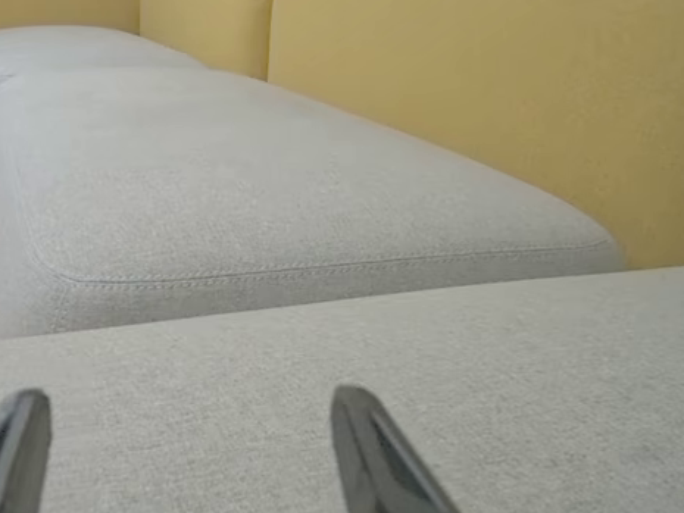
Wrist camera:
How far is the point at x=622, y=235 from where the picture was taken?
It's about 79.9 centimetres away.

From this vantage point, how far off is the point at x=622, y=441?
Maybe 28.3 centimetres.

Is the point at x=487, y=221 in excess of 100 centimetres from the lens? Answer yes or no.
No

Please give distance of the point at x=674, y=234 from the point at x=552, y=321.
About 42.9 centimetres.

